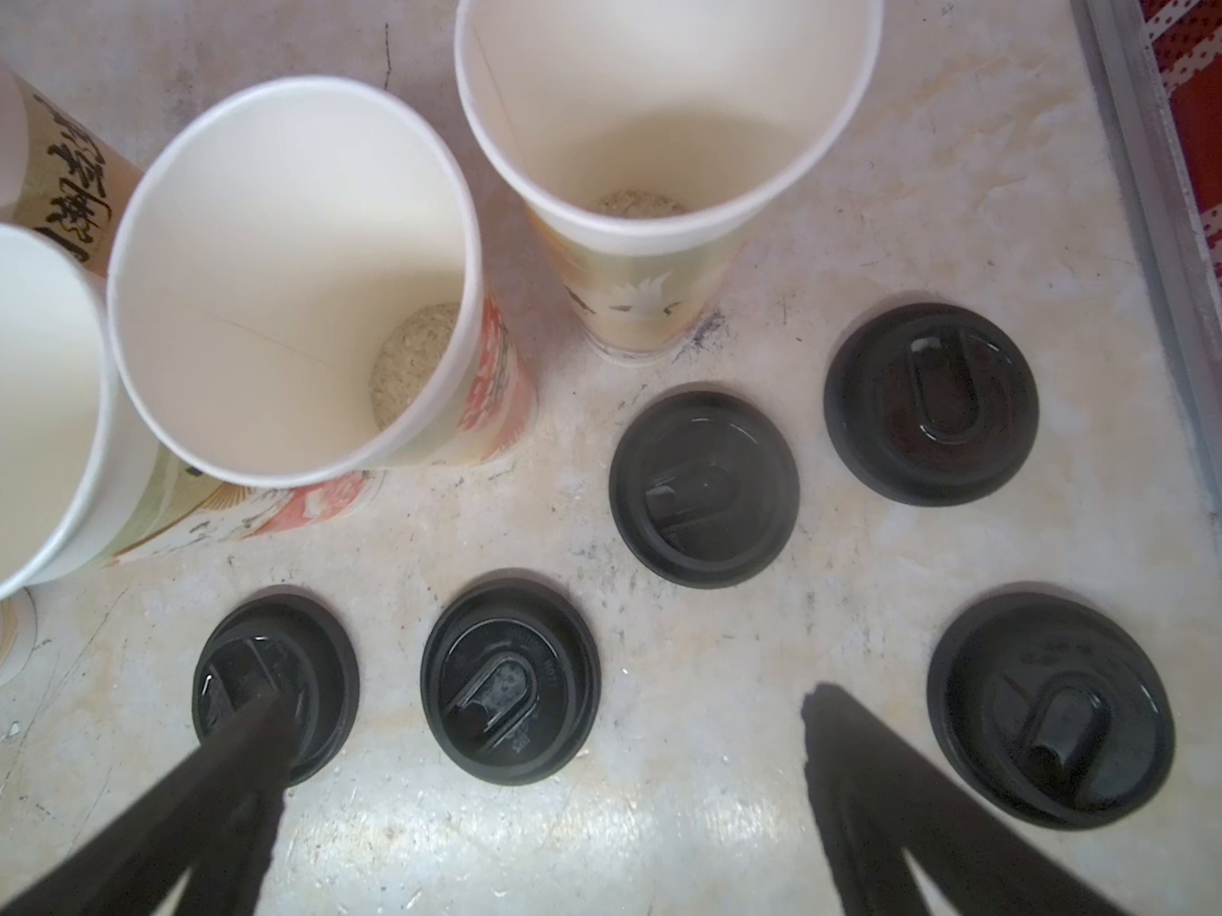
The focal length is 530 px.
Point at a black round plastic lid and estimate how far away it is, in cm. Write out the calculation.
Pixel: (508, 662)
Edge pixels: (421, 681), (599, 681)
Apparent size = 599 - 421 = 178 px
Physical size ≈ 8.6 cm
Depth = focal length * physical size / apparent size = 530 * 8.6 / 178 = 25.6 cm
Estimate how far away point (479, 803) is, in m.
0.26
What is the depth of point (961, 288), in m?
0.26
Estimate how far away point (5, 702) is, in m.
0.30
